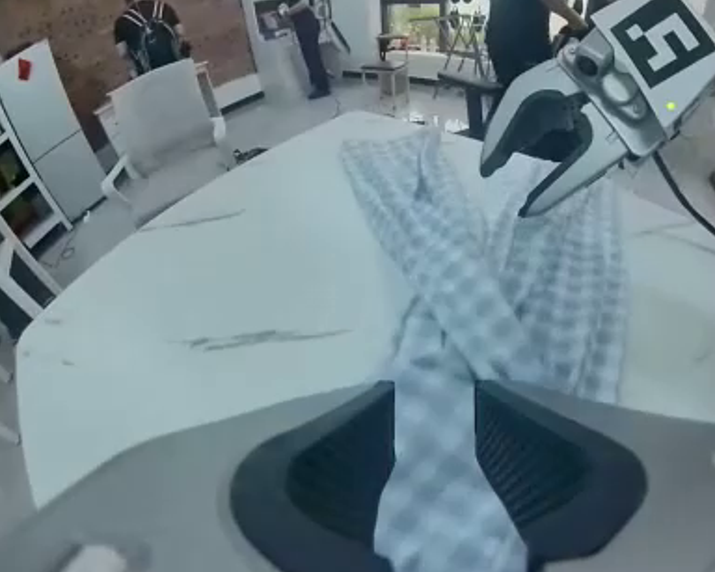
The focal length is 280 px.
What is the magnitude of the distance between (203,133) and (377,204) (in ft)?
4.59

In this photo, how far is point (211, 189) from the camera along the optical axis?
0.40m

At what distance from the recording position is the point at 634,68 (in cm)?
8.4

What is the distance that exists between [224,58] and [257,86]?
60.4 centimetres

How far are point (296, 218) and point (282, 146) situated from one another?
21.8cm

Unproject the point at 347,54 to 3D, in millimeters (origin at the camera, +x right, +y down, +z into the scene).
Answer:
(-318, -3231, 3262)

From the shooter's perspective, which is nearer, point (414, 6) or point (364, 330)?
point (364, 330)

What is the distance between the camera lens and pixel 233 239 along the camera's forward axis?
12.69 inches

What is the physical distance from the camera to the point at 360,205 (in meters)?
0.33

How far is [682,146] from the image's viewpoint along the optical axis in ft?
3.85

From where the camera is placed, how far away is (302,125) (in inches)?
97.36

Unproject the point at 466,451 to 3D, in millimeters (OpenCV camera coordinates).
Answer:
(62, 105, 156)

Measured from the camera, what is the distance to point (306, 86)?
10.450ft

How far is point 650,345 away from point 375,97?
11.067 feet

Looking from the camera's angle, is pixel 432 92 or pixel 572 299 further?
pixel 432 92

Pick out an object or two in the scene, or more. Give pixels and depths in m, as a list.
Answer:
- garment (453, 334): 0.199 m

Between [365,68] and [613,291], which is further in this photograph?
[365,68]

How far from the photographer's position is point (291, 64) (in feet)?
9.49
